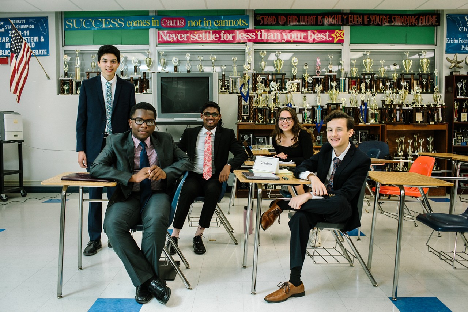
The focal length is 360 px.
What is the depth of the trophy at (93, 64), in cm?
604.3
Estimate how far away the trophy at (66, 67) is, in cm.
596.9
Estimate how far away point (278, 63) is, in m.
6.004
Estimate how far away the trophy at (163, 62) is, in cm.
592.6
